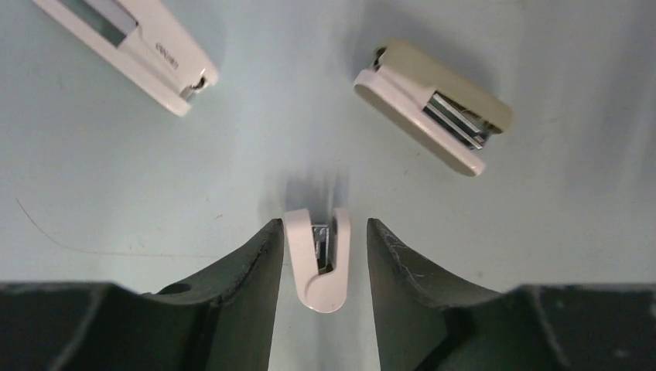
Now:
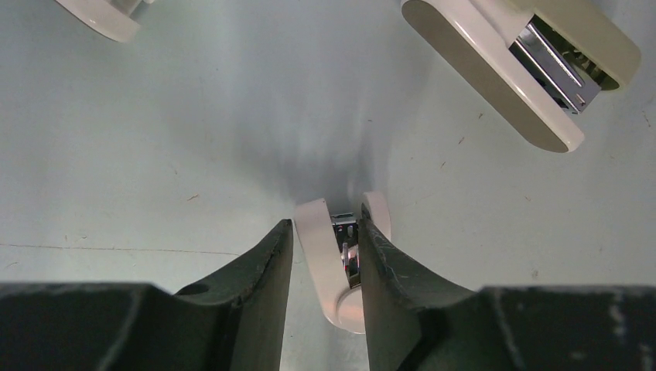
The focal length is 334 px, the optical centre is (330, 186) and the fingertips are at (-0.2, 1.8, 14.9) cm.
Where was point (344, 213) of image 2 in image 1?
[320, 222]
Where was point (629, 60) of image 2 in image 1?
[504, 115]
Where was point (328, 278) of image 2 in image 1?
[304, 269]
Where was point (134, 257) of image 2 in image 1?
[176, 261]
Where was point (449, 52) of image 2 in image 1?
[387, 115]
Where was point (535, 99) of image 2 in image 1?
[446, 141]
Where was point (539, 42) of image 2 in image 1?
[442, 105]
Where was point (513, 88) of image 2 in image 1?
[428, 135]
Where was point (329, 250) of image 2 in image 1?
[308, 246]
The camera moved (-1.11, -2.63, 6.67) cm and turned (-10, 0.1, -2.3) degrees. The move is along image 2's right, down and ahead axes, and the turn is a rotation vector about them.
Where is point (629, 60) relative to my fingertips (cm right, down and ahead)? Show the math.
Match in image 1: (504, 115)
Lens distortion: small
Without the rotation = (504, 115) rotated by (10, -0.1, 2.3) degrees = (516, 59)
Disparity in x = 516 - 629 = -113 px
Pixels from centre = 516 - 330 = 186 px
Depth = (focal length × move right - pixels from centre × move ahead) / disparity = (334 × (-1.11) - 186 × 6.67) / (-113) = (-370.74 - 1240.62) / (-113) = -1611.36 / (-113) = 14.3 cm
Right of the camera ≈ 13.0 cm
Down from the camera ≈ -5.4 cm
From the fingertips = (right, down, depth) - fingertips = (13.0, -5.4, 14.3) - (-0.2, 1.8, 14.9) = (13.2, -7.2, -0.6) cm
Is that point where the fingertips would close? no
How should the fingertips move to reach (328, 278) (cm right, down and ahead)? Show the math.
Match in image 1: (304, 269)
Lens distortion: small
Without the rotation = (304, 269) rotated by (10, -0.1, 2.3) degrees = (302, 208)
Disparity in y = 208 - 278 = -70 px
Pixels from centre = 208 - 186 = 22 px
Depth = (focal length × move down - pixels from centre × move ahead) / disparity = (334 × (-2.63) - 22 × 6.67) / (-70) = (-878.42 - 146.74) / (-70) = -1025.16 / (-70) = 14.6 cm
Right of the camera = (x - centre x) × depth / focal length = (328 - 330) × 14.6 / 334 = -0.1 cm
Down from the camera = (y - centre y) × depth / focal length = (278 - 186) × 14.6 / 334 = 4.0 cm
From the fingertips = (right, down, depth) - fingertips = (-0.1, 4.0, 14.6) - (-0.2, 1.8, 14.9) = (0.1, 2.2, -0.3) cm
Is that point where the fingertips would close? maybe
